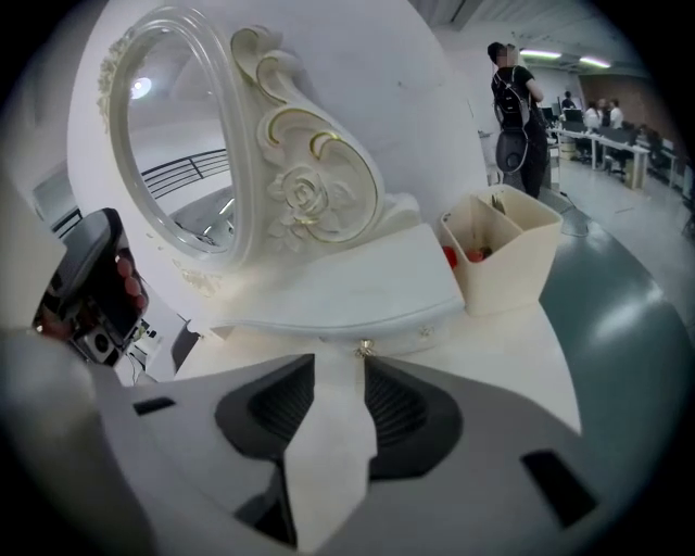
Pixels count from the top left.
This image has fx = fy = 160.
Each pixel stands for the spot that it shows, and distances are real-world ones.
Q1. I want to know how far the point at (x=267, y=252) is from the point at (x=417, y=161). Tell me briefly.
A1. Estimated: 27.7cm.

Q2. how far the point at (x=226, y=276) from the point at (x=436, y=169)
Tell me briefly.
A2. About 50.7cm, straight-line.

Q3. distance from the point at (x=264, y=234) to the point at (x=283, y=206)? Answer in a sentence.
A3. I'd say 6.8cm.

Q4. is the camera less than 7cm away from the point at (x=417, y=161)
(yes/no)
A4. No

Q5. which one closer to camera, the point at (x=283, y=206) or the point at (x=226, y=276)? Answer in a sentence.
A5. The closer one is the point at (x=283, y=206).

